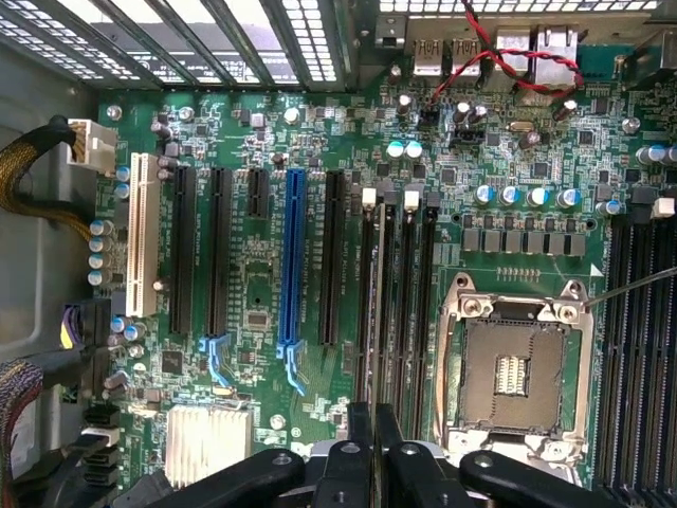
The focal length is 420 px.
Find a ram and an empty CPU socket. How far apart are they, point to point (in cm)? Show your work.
Ram: pixel (378, 318), depth ~ 21.6 cm
Empty CPU socket: pixel (513, 372), depth ~ 21.4 cm
Offset across the image ~ 7.5 cm
Depth offset = 21.6 - 21.4 = 0.2 cm
Straight-line distance = sqrt(offset across the image**2 + depth offset**2) = sqrt(7.5**2 + 0.2**2) = 7.5 cm
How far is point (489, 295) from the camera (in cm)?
21.1
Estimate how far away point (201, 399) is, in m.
0.233
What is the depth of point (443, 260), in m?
0.217
